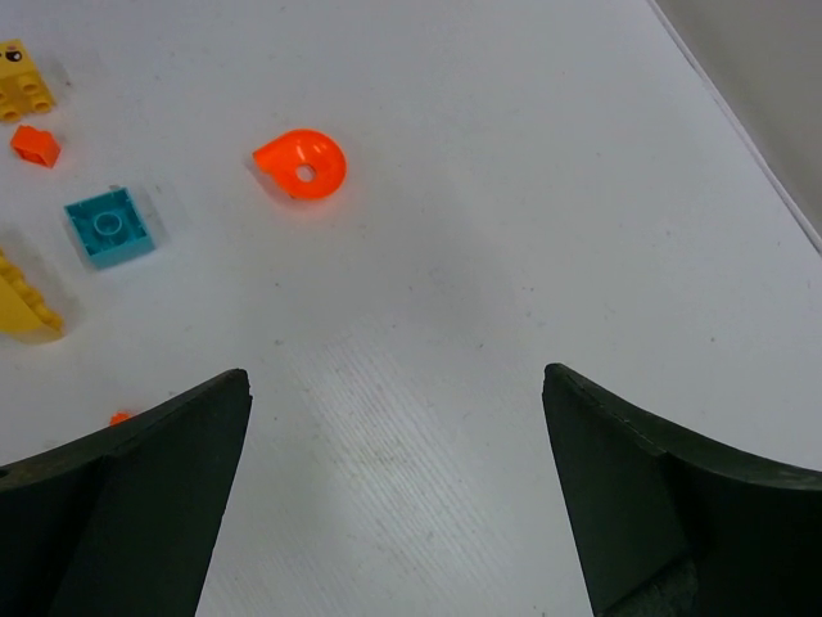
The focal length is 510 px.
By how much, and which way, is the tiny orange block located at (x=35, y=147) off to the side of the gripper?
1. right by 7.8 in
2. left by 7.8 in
2
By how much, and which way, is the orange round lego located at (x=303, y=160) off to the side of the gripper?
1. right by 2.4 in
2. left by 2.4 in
2
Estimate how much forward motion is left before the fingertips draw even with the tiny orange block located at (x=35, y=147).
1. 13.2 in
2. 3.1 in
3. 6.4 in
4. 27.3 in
3
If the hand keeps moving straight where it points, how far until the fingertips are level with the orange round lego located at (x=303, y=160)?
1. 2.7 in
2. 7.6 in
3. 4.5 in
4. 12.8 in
2
